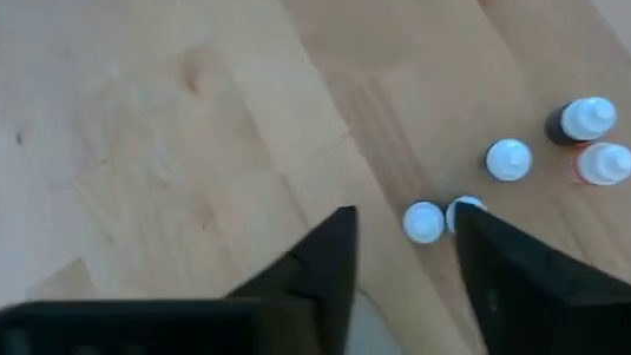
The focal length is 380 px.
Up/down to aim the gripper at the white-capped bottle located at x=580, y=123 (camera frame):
up
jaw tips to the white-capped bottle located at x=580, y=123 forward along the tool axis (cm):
5.2
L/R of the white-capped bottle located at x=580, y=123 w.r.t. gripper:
right
